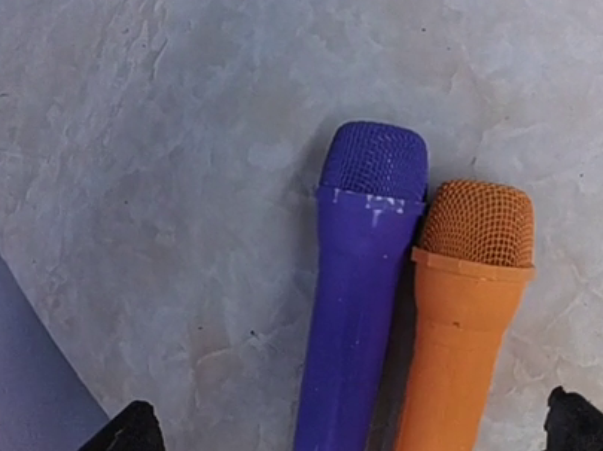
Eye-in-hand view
[request] Can you say whether moving the gripper left would take it toward the orange microphone at (474, 253)? (Y/N)
[reply] N.
[request] When the orange microphone at (474, 253) is moved to the purple microphone at (371, 191), does it go right or left in the photo?
[reply] left
[request] Moving the gripper 20 centimetres ahead, are its fingertips carried past the orange microphone at (474, 253)? (Y/N)
[reply] Y.
